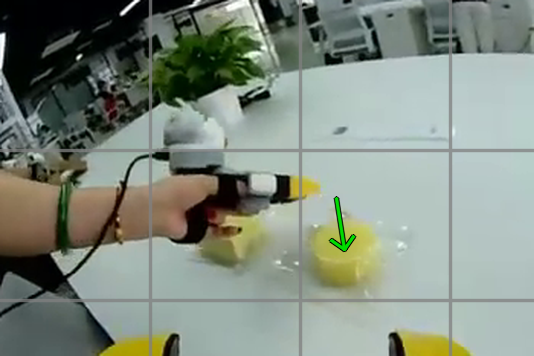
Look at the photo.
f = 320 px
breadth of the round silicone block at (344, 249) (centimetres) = 8.1
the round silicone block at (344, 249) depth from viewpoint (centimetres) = 35.6
